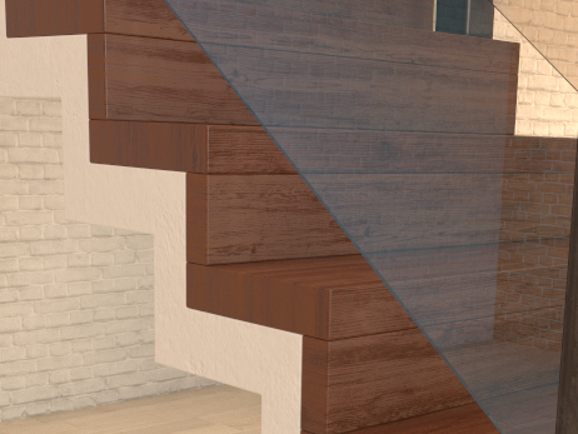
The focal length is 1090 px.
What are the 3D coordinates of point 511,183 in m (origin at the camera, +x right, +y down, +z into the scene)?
(0.24, -0.04, 1.19)

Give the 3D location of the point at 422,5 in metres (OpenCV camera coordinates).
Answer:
(0.15, -0.24, 1.28)

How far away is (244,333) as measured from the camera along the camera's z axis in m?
1.48

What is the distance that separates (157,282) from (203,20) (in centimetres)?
37

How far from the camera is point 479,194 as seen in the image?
1.22m

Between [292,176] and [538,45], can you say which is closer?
[538,45]

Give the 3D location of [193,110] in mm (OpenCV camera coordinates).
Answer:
(-149, -165, 1807)

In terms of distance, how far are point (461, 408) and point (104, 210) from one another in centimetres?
63

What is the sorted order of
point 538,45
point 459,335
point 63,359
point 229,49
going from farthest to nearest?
point 63,359 → point 229,49 → point 459,335 → point 538,45

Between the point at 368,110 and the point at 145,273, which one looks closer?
the point at 368,110

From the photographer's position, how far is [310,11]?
4.67 ft

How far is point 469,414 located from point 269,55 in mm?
553

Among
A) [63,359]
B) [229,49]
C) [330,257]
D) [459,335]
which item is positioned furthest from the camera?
[63,359]

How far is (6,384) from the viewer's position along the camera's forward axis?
18.0 feet

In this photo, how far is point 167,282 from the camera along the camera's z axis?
1.61 metres

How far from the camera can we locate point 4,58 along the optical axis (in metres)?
1.93

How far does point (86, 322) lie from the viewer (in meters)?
5.75

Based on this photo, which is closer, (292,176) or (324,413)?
(324,413)

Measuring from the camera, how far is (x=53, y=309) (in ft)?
18.4

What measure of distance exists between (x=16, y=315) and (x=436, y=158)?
14.8 ft

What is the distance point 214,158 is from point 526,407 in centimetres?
58

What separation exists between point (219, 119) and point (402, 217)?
60cm

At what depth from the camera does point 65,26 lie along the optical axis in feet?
5.83
